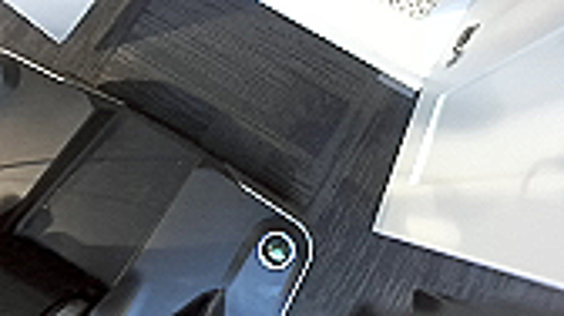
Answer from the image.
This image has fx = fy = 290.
Where along the depth axis is point (75,226), counting from the camera?
46.1 cm
So how far is point (75,226) from point (58,142)?
13.6 cm
Between point (223,253) and point (327,62), which is nearer the lens?
Point (223,253)
Has point (266,92) got more than 100 cm of space between it and the camera? Yes or no?
No
Find the depth of point (233,294).
44.1 cm
Is point (58,142) nearer to the point the photo was taken from than point (273,159)? Yes or no?
Yes
